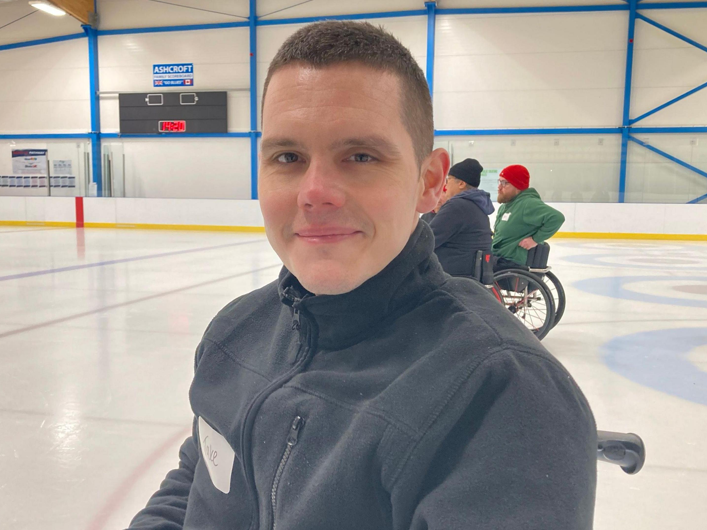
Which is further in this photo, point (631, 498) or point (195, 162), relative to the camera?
point (195, 162)

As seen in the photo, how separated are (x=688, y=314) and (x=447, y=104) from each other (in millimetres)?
10449

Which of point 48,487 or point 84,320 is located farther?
point 84,320

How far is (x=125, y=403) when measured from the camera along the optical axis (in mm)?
2929

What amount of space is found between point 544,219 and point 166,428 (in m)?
2.89

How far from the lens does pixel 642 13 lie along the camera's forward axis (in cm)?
1396

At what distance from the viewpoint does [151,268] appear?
778cm

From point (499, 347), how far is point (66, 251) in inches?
395

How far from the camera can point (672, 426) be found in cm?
277

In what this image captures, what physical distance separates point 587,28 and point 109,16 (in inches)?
486

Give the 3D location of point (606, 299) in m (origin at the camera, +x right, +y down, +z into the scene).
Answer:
(2.49, 0.34, 5.97)

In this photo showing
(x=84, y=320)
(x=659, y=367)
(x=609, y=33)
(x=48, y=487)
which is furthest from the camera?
(x=609, y=33)

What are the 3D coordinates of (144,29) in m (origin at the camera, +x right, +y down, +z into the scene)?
(-5.59, -6.28, 15.95)

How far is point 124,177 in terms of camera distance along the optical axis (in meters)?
16.3

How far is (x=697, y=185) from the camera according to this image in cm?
1338

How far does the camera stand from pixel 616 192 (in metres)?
13.6

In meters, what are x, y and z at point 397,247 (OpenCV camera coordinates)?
(0.06, -0.03, 0.87)

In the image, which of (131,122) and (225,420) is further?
(131,122)

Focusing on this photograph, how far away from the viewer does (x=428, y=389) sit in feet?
2.38

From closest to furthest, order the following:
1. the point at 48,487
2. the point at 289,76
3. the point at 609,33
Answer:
the point at 289,76, the point at 48,487, the point at 609,33

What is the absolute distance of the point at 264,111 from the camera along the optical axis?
93 cm

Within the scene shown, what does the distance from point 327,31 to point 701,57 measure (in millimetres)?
15817

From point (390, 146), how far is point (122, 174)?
16.8 metres
